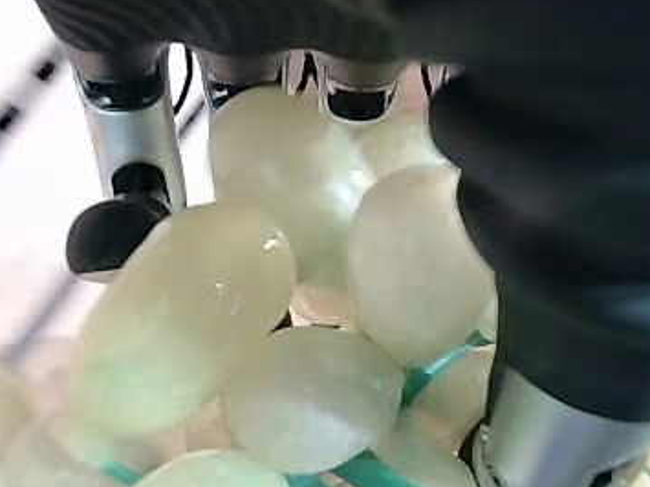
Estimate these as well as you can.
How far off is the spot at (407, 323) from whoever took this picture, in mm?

97

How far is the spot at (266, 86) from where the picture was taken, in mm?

133

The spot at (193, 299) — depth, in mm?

89

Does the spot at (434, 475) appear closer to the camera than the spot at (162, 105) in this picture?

Yes.

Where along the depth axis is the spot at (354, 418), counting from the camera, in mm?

90

